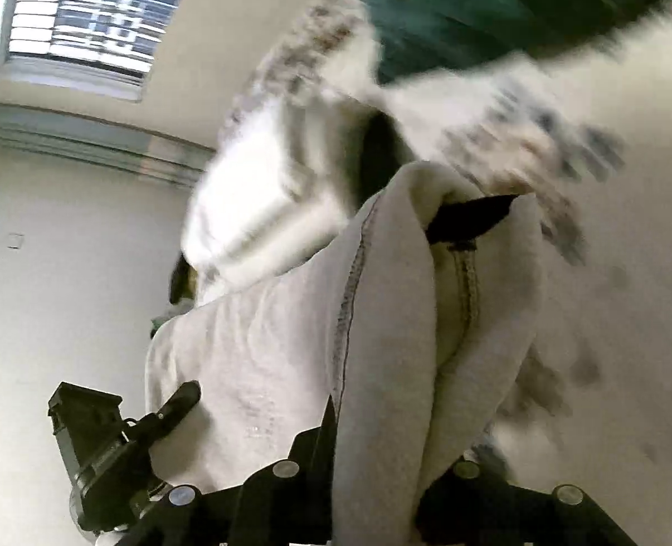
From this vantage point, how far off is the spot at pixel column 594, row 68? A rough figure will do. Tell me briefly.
Approximately 19 cm.
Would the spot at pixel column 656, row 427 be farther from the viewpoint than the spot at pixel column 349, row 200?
No
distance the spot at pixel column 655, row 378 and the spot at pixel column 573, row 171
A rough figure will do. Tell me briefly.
Around 16 cm.
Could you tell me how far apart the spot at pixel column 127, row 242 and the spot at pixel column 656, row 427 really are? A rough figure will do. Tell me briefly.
roughly 234 cm
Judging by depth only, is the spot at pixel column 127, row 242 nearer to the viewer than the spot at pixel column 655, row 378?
No
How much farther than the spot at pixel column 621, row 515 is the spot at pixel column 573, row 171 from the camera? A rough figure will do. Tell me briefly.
9 cm farther.
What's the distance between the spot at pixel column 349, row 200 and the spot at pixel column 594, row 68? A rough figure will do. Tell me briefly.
Best guess: 28 cm.
